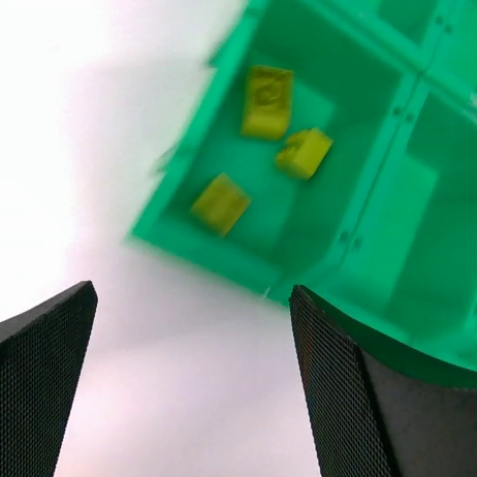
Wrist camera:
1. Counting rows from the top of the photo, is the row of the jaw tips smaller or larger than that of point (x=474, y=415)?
smaller
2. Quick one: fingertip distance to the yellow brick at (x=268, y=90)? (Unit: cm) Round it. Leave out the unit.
20
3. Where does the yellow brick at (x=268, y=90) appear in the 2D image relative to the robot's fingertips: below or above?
above
